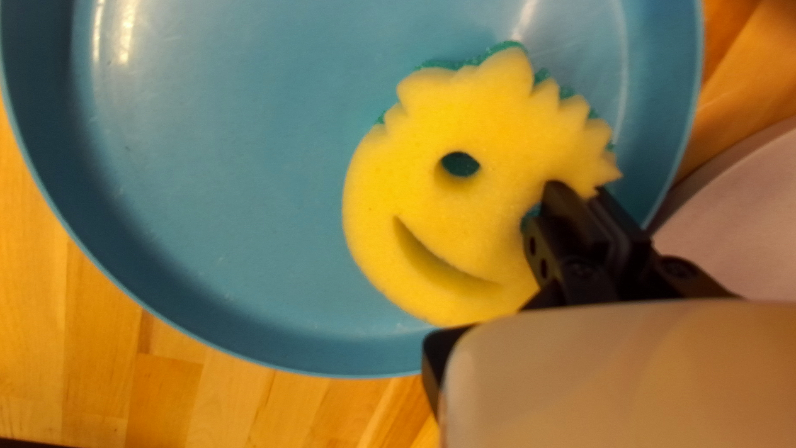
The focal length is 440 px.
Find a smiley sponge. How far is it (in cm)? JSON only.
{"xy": [482, 136], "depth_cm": 14.0}
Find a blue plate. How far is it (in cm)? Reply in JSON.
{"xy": [195, 106], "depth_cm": 17.5}
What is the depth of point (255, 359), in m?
0.214
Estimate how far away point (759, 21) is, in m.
0.179
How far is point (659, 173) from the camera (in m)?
0.185
